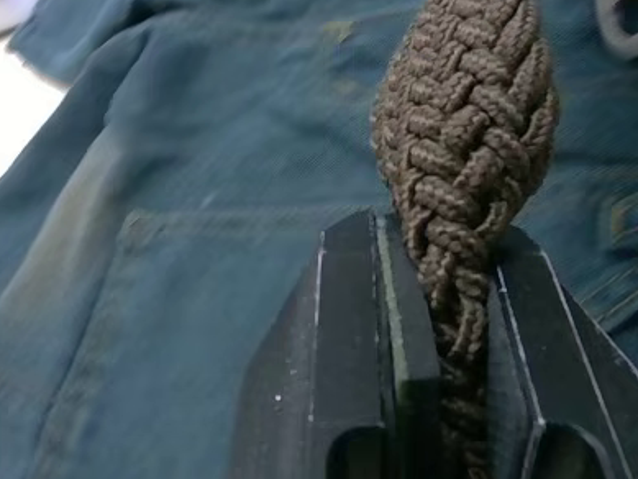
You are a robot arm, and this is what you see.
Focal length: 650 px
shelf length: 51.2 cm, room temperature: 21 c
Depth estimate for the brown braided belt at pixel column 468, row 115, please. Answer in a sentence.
Measured from the camera, the brown braided belt at pixel column 468, row 115 is 75 mm away.

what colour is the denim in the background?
the denim is blue.

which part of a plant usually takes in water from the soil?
the roots

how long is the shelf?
the shelf is 51.2 cm long.

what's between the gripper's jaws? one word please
cord

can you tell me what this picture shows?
a dark gripper has a brown braided cord between its jaws, with what looks like a blue denim garment behind it.

